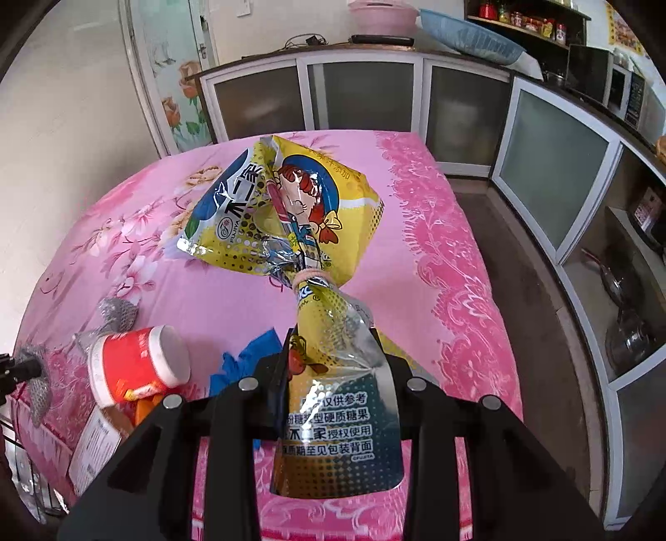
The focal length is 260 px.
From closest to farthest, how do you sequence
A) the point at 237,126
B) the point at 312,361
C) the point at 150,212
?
the point at 312,361 < the point at 150,212 < the point at 237,126

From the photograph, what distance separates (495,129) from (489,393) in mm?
1313

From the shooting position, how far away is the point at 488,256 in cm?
95.1

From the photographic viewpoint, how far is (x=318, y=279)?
11.4 cm

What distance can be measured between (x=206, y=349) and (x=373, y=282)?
0.173 metres

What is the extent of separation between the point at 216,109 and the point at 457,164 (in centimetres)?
118.6

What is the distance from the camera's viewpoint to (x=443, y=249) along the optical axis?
0.888ft

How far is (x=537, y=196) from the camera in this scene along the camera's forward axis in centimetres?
79.2

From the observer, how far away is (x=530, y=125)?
0.705 metres

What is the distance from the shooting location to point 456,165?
1126 millimetres

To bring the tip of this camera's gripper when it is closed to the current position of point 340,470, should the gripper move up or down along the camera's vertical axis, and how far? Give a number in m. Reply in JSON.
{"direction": "down", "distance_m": 0.022}

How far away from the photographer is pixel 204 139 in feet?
6.057

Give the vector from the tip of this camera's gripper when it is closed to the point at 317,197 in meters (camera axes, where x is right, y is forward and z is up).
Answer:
(-0.009, 0.000, 0.075)

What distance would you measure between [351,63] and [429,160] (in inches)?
27.87

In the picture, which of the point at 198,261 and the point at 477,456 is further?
the point at 198,261

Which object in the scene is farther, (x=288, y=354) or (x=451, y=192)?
(x=451, y=192)

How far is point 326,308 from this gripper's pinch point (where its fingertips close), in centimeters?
3.3

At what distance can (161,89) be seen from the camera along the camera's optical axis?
1.238 meters

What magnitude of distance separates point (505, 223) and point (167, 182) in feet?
4.544

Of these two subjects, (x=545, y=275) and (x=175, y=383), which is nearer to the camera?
(x=175, y=383)

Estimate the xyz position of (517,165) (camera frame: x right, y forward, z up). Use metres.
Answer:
(0.853, 0.884, 0.487)

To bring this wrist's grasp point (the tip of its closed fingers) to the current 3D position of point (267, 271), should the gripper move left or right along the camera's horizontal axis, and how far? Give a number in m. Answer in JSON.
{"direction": "left", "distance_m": 0.034}

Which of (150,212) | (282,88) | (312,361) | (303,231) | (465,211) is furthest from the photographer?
(465,211)

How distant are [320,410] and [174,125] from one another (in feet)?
7.444

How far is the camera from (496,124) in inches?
36.28

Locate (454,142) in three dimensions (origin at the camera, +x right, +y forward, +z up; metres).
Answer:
(0.596, 1.046, 0.634)

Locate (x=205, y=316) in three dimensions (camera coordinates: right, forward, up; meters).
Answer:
(-0.130, 0.235, -0.047)
